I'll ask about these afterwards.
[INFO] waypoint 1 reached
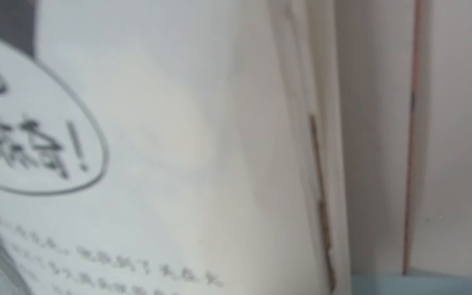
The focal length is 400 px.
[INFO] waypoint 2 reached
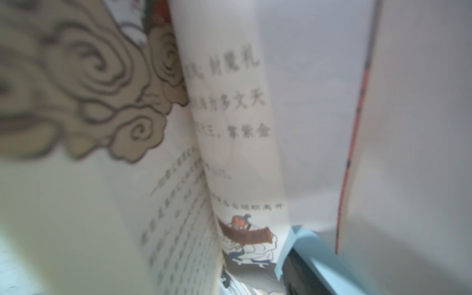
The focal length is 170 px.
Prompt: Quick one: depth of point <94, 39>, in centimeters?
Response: The distance between the lens and point <94, 39> is 5.0 centimeters.

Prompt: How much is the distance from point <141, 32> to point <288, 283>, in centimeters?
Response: The actual distance between point <141, 32> and point <288, 283> is close to 12.4 centimeters.

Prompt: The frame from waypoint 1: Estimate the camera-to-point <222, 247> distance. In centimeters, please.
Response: Relative to the camera, point <222, 247> sits at a depth of 7.4 centimeters.

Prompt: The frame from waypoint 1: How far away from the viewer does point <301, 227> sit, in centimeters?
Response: Relative to the camera, point <301, 227> sits at a depth of 6.8 centimeters.

